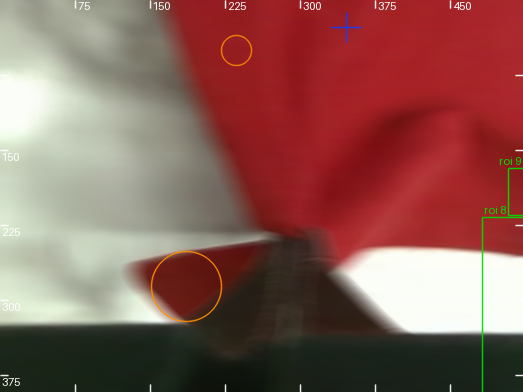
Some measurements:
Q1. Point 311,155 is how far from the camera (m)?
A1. 0.228 m.

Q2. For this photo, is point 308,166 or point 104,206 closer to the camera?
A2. Point 308,166.

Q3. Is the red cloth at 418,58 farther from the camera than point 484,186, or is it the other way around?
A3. Point 484,186.

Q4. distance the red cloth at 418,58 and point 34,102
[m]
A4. 0.191 m.

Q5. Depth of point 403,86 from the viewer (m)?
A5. 0.246 m.

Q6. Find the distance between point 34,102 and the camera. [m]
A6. 0.248 m.

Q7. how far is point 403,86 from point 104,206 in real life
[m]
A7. 0.166 m.

